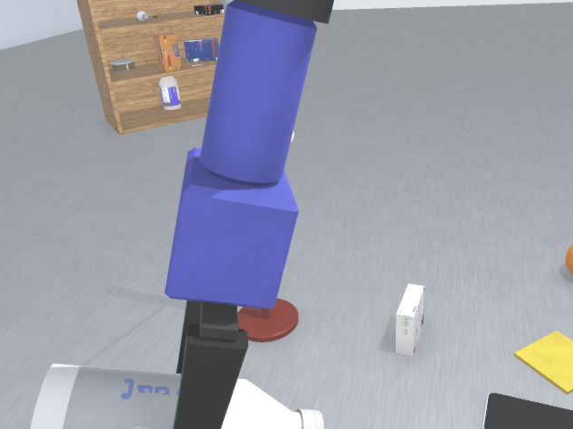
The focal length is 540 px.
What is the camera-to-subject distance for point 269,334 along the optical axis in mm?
883

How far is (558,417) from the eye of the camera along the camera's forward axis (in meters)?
0.686

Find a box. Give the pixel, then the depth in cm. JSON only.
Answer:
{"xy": [409, 319], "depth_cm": 79.5}

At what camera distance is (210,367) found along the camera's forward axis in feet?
0.796

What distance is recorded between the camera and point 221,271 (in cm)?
24.8

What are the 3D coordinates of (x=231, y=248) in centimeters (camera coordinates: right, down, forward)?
(-2.5, 1.5, 24.4)

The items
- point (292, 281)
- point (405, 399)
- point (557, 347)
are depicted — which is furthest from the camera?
point (292, 281)

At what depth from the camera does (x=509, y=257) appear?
3.428ft

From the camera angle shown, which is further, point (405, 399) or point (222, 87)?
point (405, 399)

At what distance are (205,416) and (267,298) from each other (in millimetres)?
63

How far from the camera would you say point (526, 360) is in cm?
78.5

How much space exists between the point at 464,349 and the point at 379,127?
1.126 metres

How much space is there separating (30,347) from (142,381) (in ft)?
2.400

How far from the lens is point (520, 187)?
132.4 cm

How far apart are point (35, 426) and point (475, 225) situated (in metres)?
1.049

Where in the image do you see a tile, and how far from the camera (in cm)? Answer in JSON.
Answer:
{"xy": [562, 362], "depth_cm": 77.5}

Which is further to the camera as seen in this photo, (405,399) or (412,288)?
(412,288)

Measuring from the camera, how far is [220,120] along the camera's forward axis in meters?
0.238

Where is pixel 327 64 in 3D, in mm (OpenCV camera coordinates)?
(214, -786, 2813)
